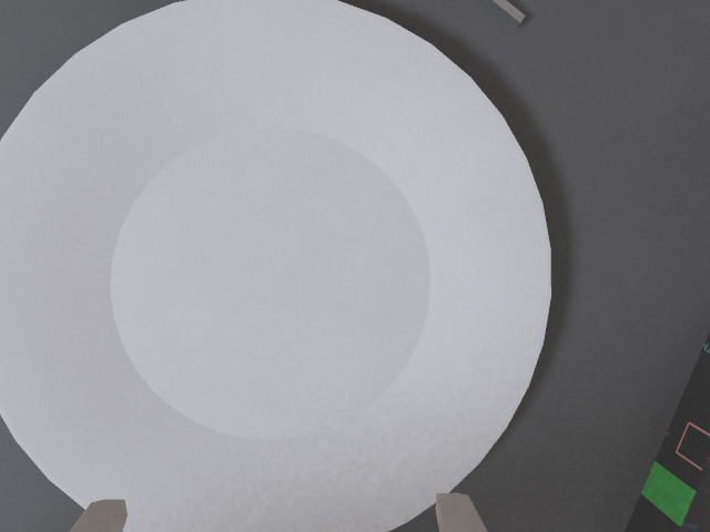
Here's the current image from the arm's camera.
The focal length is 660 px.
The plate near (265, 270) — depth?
Approximately 31.1 cm.
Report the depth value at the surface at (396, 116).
It's roughly 30.2 cm from the lens.
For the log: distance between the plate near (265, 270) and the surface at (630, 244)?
Best guess: 18.8 cm.
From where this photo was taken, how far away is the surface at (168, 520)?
Approximately 30.8 cm.
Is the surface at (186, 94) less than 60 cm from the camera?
Yep
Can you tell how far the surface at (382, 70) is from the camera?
29.4 cm.
